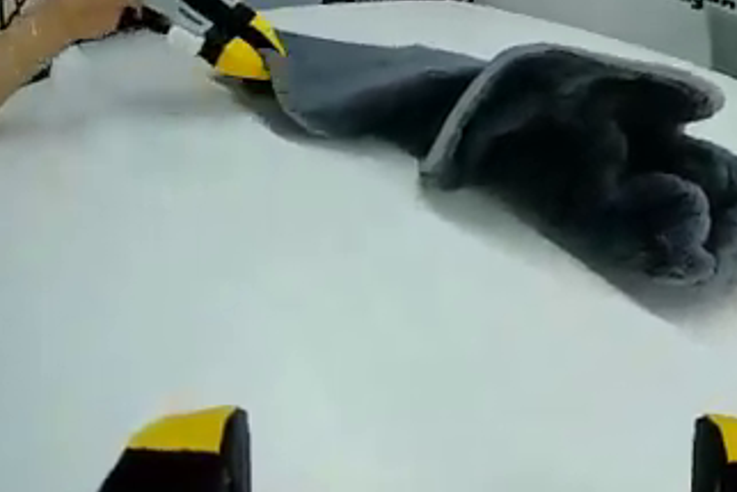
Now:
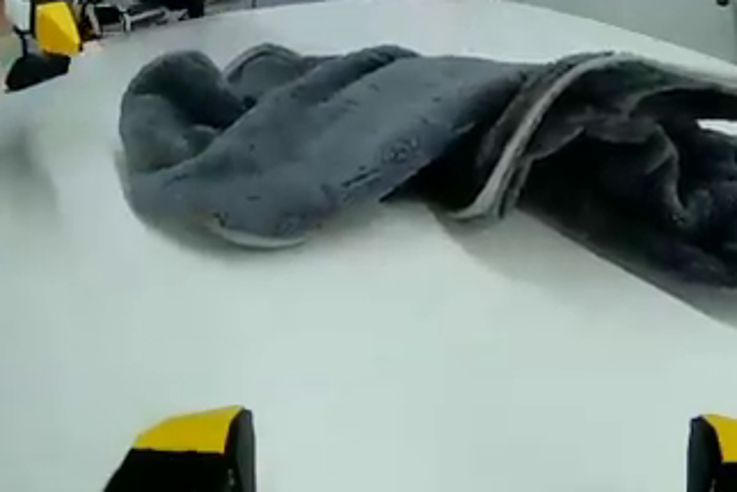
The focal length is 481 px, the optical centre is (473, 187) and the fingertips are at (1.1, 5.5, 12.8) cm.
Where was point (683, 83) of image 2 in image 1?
[610, 72]
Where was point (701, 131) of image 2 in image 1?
[674, 137]
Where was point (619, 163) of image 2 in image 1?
[568, 162]
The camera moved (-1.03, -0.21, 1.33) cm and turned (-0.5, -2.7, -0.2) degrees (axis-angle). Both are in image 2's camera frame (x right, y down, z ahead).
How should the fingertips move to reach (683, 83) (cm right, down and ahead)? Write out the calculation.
Same point in image 1: (610, 72)
Lens distortion: too large to triangulate
Depth ≈ 20.4 cm
Right of the camera ≈ 9.7 cm
Down from the camera ≈ -4.8 cm
Offset = (right, down, depth) - fingertips = (9.7, -4.8, 20.4) - (1.1, 5.5, 12.8) = (8.6, -10.3, 7.6) cm
Between the fingers? no
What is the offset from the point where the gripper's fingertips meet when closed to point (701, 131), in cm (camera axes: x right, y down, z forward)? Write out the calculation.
Same point in image 1: (674, 137)
Lens distortion: too large to triangulate
Depth ≈ 25.2 cm
Right of the camera ≈ 13.0 cm
Down from the camera ≈ -3.2 cm
Offset = (right, down, depth) - fingertips = (13.0, -3.2, 25.2) - (1.1, 5.5, 12.8) = (11.9, -8.7, 12.4) cm
Between the fingers? no
